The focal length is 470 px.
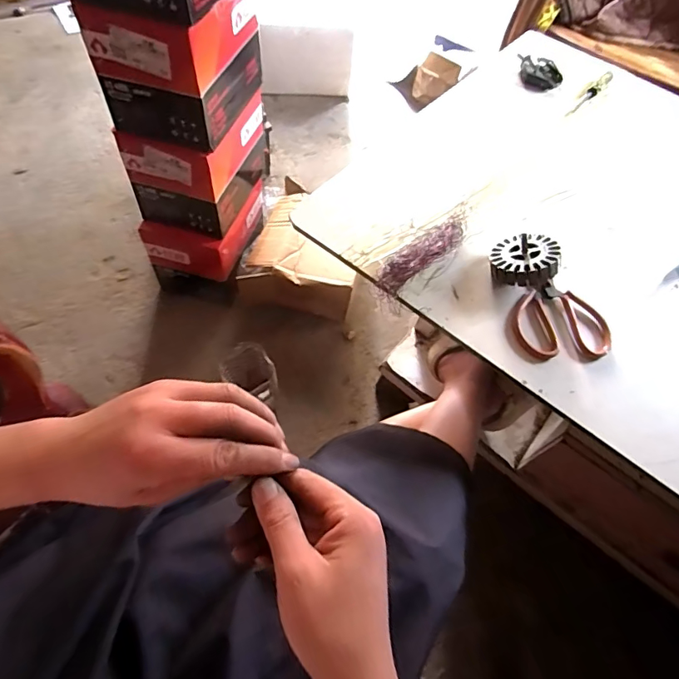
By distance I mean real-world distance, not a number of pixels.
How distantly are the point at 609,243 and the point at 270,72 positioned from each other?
1.218 meters

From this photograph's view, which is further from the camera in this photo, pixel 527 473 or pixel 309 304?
pixel 309 304

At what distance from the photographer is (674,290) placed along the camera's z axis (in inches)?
26.09

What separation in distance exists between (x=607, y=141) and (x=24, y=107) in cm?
165.0

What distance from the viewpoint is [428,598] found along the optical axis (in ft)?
1.451

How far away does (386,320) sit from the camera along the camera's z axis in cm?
112.8

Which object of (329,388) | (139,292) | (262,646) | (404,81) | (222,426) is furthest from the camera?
(404,81)

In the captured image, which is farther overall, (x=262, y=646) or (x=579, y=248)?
(x=579, y=248)

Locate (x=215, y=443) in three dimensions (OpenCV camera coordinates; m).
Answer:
(-0.071, 0.060, 0.267)

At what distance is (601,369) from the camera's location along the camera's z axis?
0.587 m

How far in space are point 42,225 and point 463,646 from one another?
1.368m

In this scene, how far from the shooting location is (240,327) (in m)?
1.103

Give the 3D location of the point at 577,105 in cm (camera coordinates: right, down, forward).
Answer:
(44.5, -43.7, 86.9)

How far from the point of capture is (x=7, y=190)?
1.287 m

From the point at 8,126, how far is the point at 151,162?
92.9 cm

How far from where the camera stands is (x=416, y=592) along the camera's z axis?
0.446 meters

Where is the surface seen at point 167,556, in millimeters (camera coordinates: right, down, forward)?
(-171, 216, 464)

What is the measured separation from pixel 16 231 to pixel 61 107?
0.514m

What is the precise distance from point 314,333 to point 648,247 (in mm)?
669

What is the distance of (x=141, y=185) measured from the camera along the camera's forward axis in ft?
2.983

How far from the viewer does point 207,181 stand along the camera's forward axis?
85.5 cm

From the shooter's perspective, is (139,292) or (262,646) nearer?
(262,646)

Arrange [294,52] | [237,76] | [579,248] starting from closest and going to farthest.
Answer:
[579,248]
[237,76]
[294,52]
